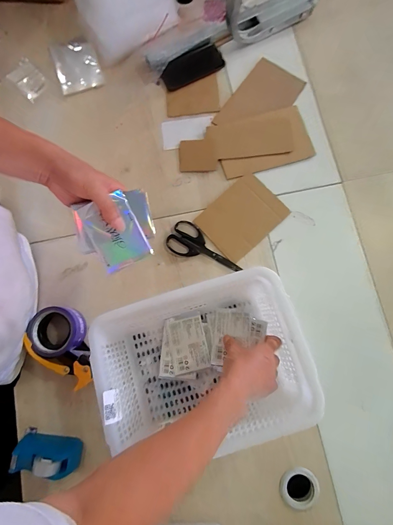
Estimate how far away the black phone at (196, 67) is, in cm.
70.4
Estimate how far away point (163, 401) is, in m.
0.449
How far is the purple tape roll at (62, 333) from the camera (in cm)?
56.7
